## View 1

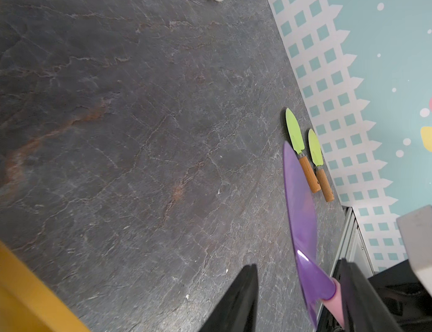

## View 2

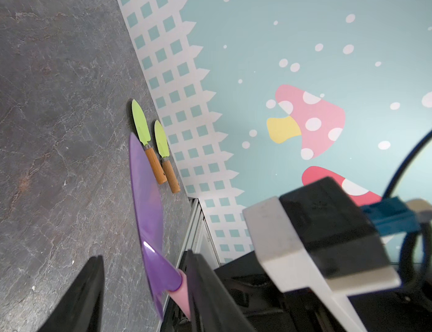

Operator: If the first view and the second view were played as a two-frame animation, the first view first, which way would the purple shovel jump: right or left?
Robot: left
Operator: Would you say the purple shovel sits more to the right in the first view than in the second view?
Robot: yes
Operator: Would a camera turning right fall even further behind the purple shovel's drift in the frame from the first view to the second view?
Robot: yes
